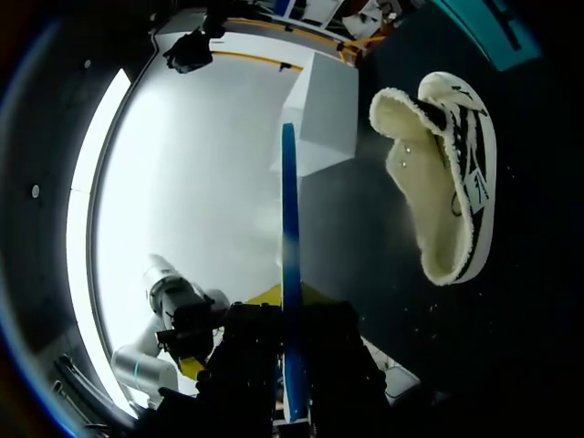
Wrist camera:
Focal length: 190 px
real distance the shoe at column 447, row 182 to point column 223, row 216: 157cm.
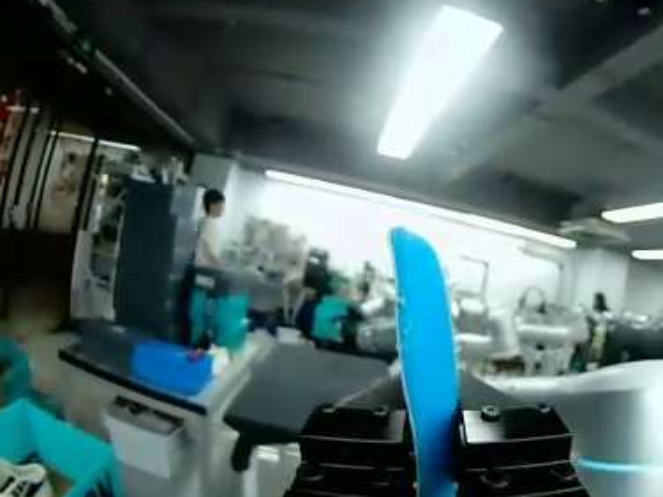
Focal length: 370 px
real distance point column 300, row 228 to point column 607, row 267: 500cm.
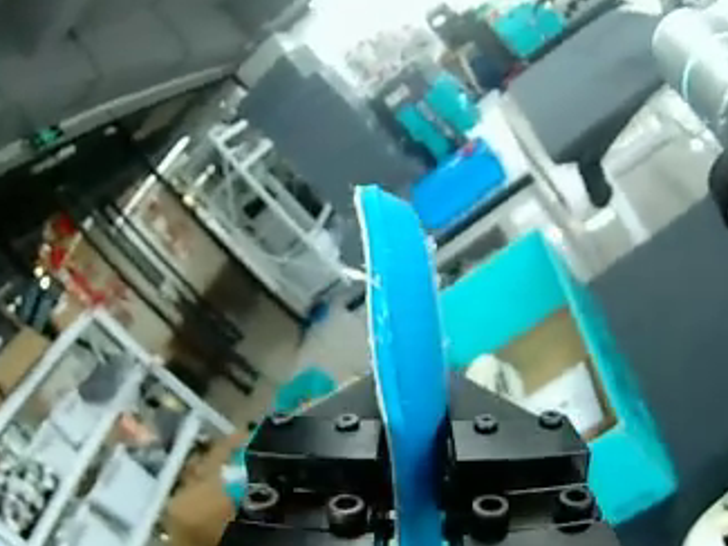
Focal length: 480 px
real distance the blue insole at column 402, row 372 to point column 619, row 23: 217cm.
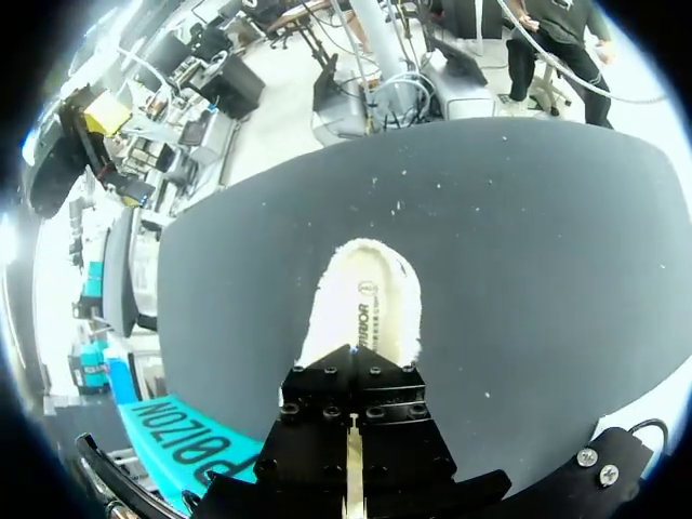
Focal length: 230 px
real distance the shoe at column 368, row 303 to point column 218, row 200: 31cm.
